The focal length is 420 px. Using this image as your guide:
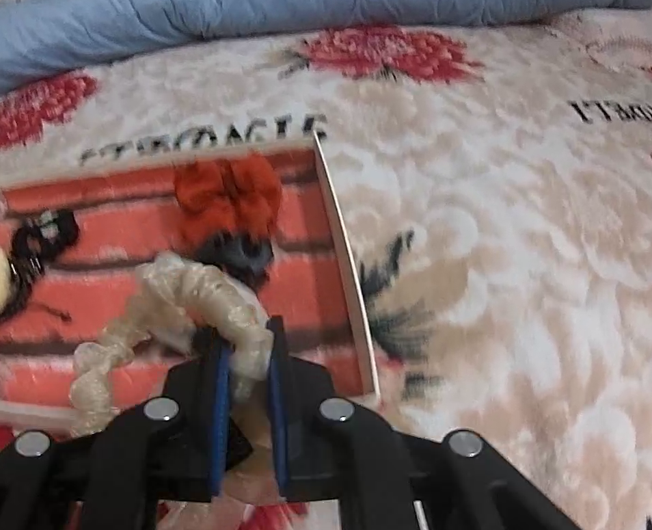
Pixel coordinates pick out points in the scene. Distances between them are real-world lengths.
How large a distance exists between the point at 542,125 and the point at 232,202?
1.133 feet

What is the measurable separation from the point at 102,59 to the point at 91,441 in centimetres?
76.2

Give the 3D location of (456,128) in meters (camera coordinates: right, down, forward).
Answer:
(0.134, -0.130, 0.390)

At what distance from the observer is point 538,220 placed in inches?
11.91

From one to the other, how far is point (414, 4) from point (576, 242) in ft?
1.761

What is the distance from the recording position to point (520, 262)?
0.275 meters

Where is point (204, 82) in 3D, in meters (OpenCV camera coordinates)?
(-0.158, -0.246, 0.512)

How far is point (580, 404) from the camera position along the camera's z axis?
0.203 meters

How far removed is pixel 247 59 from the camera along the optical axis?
569 mm

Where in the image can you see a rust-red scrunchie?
(227,193)

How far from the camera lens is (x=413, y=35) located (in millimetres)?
617

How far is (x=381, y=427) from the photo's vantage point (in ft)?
0.255

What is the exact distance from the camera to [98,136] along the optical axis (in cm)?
42.9

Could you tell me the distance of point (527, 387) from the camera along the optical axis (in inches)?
8.52

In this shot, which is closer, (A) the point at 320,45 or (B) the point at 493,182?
(B) the point at 493,182

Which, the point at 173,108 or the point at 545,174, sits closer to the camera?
the point at 545,174

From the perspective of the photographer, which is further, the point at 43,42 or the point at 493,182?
the point at 43,42

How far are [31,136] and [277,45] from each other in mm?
406

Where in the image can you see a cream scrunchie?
(197, 310)
